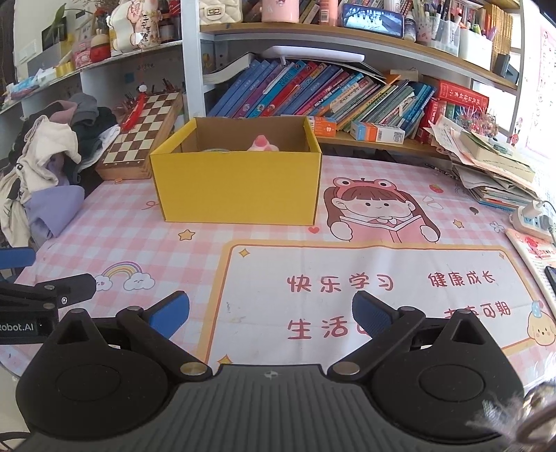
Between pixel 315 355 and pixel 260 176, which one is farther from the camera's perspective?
pixel 260 176

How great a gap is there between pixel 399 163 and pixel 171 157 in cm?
59.9

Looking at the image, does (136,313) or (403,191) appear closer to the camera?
(136,313)

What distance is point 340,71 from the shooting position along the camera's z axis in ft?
1.854

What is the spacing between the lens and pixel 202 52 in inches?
23.06

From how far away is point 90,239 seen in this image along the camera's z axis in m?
0.367

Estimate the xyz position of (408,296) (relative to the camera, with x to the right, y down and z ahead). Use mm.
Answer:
(175, 81, 284)

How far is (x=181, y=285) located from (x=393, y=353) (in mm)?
280

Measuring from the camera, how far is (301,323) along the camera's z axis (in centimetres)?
26.2

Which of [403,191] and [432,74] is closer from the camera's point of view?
[403,191]

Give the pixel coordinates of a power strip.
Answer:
(532, 219)

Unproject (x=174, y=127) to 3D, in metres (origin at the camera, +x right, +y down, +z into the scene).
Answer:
(-0.270, -0.299, 0.667)

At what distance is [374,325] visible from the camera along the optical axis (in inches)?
4.02

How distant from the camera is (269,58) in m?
0.584

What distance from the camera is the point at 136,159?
500mm

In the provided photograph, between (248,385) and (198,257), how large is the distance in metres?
0.304

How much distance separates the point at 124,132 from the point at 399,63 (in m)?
0.849

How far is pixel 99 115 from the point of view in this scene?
0.566 metres
